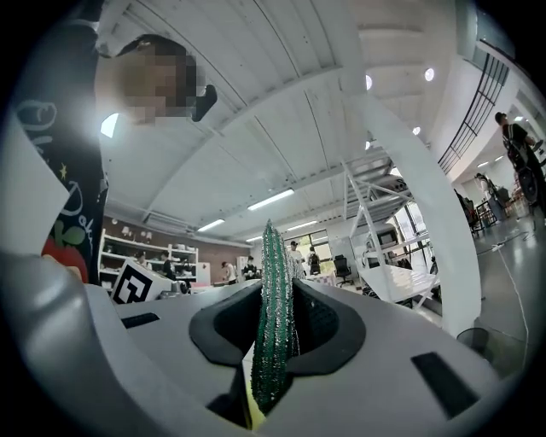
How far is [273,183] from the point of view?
9.967 feet

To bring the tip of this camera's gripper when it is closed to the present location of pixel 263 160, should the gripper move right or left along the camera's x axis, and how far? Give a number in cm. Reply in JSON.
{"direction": "left", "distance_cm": 31.8}

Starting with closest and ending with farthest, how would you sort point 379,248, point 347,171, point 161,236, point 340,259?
1. point 379,248
2. point 347,171
3. point 161,236
4. point 340,259

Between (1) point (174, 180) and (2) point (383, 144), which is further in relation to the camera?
(1) point (174, 180)

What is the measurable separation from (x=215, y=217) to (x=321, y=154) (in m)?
3.65

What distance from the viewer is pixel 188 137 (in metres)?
1.55

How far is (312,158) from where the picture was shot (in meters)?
2.45

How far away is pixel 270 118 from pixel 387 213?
216.0 centimetres

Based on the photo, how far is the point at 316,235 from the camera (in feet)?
19.57

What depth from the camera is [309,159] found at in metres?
2.46

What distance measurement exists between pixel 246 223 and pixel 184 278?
2972 millimetres

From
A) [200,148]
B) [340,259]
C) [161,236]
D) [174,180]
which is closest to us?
[200,148]

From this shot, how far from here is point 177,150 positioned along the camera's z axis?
167.5 centimetres

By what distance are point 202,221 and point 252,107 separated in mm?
4061

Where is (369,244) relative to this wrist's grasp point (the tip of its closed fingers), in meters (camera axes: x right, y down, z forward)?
(1.011, 0.253, 1.147)

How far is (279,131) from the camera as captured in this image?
1818mm

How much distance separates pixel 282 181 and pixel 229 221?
9.107 feet

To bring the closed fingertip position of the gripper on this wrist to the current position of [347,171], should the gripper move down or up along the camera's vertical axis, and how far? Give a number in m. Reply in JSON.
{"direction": "up", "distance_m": 0.519}

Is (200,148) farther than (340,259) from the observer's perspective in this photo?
No

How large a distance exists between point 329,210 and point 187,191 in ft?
15.20

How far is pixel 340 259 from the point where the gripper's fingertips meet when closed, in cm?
555.3

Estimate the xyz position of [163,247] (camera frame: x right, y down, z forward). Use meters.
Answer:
(-3.601, 0.950, 3.103)

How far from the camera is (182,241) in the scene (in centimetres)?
388.0

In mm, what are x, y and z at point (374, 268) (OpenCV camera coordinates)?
(2004, 1084, 2248)

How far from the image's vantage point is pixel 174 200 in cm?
278.6

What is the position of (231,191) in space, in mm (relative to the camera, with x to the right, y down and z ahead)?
(-1204, -638, 3045)

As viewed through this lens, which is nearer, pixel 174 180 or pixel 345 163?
pixel 345 163
